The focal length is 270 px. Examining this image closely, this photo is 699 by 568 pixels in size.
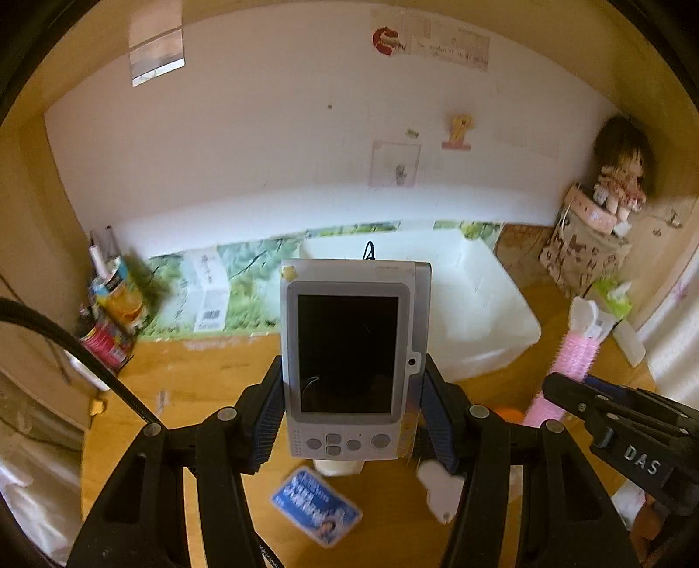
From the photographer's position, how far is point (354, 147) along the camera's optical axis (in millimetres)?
313

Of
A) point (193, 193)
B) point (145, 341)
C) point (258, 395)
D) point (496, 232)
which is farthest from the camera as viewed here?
point (496, 232)

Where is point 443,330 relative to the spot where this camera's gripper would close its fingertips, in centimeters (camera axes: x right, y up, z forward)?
(14.3, -2.4, 26.4)

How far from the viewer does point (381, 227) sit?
0.415m

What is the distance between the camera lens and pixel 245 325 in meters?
0.397

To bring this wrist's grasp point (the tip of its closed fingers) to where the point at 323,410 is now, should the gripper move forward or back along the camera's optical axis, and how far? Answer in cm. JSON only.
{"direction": "back", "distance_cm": 3.9}

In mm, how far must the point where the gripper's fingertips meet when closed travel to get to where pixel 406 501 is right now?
237

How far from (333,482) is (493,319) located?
1.108ft

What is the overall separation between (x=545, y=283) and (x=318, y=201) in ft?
1.613

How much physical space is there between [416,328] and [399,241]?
358 millimetres

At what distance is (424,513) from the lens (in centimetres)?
22.0

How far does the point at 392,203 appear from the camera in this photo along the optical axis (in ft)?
1.263

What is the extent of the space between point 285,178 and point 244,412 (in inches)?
12.77

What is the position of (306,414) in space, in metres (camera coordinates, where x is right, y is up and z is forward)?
(-0.016, -0.046, 0.092)

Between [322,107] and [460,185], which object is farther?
[460,185]

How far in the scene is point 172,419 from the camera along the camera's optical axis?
28.3 cm

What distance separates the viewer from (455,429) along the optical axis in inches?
2.64

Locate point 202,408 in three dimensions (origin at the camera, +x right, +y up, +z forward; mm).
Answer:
(-202, -158, 301)

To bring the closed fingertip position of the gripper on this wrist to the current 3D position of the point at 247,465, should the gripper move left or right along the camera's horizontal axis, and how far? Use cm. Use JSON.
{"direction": "left", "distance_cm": 2.8}

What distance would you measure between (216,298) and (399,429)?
0.424m

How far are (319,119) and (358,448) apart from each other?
33.3 cm

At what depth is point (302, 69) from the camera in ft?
0.746

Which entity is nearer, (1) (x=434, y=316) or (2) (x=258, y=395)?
(2) (x=258, y=395)

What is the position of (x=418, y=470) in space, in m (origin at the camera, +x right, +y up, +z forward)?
(0.079, -0.205, 0.252)

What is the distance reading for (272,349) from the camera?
37.1cm

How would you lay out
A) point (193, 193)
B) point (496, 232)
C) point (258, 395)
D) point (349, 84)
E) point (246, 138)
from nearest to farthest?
1. point (258, 395)
2. point (349, 84)
3. point (246, 138)
4. point (193, 193)
5. point (496, 232)

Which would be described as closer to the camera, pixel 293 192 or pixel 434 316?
pixel 293 192
